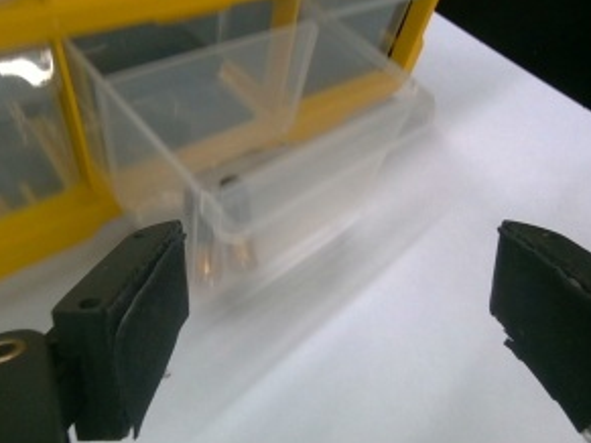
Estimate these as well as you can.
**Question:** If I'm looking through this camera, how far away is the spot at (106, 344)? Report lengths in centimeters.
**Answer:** 6.4 centimeters.

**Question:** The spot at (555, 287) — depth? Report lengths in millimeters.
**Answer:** 77 millimeters.

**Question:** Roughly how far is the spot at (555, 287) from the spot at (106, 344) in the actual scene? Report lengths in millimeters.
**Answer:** 75 millimeters.

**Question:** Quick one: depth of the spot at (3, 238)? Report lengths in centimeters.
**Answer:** 19.7 centimeters.

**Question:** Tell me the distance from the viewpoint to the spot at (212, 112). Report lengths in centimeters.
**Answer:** 21.8 centimeters.

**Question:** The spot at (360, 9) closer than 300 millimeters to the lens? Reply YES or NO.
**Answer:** YES.

